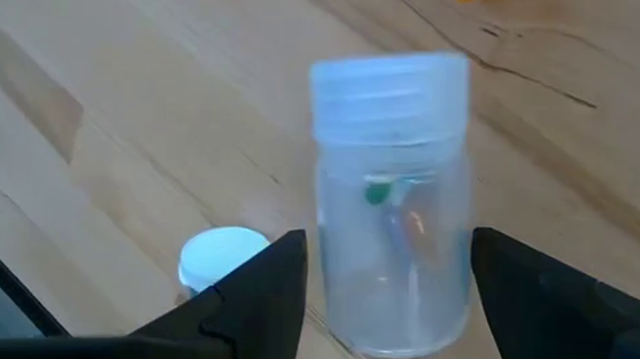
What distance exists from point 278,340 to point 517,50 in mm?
75

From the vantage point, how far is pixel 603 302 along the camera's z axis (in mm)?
65

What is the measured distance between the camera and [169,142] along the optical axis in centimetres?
14.8

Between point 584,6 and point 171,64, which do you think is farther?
point 171,64

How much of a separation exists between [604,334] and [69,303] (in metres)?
0.229

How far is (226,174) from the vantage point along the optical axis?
0.140m

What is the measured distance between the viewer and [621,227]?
0.088 metres

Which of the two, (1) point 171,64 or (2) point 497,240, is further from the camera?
(1) point 171,64

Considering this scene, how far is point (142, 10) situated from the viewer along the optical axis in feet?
0.443

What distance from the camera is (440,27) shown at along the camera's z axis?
3.69 inches

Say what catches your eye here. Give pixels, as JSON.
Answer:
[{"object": "clear bottle", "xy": [392, 200]}]

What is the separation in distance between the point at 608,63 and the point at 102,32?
0.146 m

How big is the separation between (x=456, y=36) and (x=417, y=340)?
0.073 metres

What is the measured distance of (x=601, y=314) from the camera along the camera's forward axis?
0.201 ft

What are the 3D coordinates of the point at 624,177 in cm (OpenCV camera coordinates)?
(6.4, 0.0, 8.5)

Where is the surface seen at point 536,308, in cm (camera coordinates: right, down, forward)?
(3.9, 2.3, 7.5)

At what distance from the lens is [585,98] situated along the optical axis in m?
0.084

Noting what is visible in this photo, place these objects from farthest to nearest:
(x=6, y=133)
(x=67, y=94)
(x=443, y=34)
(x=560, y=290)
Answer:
(x=6, y=133), (x=67, y=94), (x=443, y=34), (x=560, y=290)
